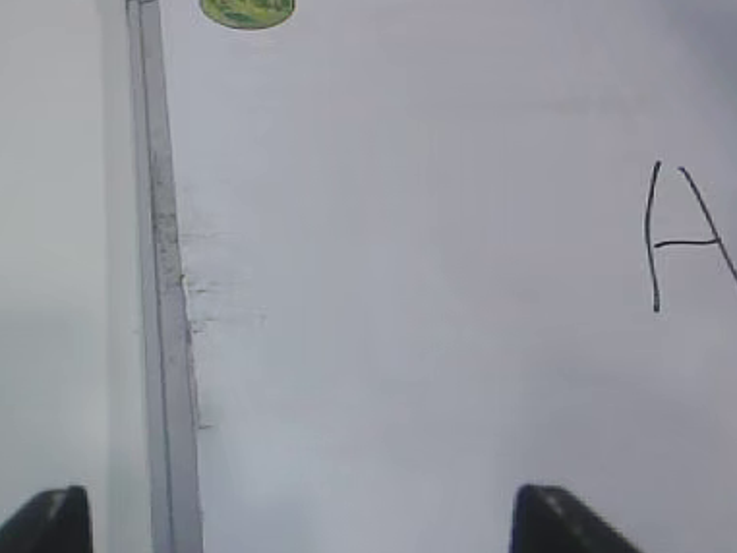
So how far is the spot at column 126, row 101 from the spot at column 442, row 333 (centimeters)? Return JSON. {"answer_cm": 20.4}
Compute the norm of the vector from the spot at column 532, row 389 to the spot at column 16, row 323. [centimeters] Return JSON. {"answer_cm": 20.8}
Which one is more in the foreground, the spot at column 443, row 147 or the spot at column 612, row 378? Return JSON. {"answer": "spot at column 612, row 378"}
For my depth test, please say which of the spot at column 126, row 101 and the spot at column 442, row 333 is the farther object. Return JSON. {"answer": "spot at column 126, row 101"}
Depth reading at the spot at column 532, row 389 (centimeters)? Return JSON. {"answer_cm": 37.9}
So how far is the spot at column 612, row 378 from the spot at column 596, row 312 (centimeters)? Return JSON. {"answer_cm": 3.3}
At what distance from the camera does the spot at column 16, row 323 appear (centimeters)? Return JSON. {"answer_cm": 37.6}
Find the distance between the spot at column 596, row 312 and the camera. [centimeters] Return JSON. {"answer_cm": 40.8}
